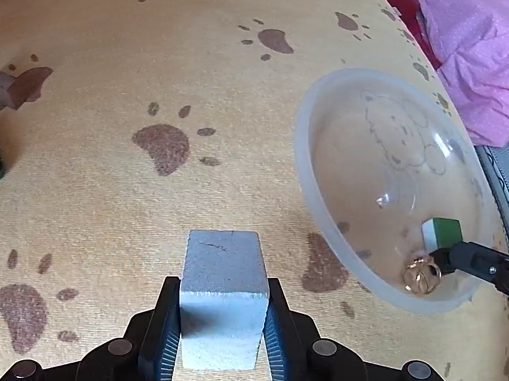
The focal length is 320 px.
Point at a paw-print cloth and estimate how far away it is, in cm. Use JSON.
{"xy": [165, 70], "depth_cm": 26.2}
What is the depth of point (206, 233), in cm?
12.9
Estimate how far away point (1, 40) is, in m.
0.252
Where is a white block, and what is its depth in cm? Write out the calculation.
Position in the image: (223, 297)
Endpoints: (179, 299), (268, 301)
Apparent size = √((268 - 179)² + (301 - 299)²) = 89 px
Physical size ≈ 2.9 cm
Distance from the camera = focal length × physical size / apparent size = 320 × 2.9 / 89 = 10.4 cm
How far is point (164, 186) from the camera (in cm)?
22.0
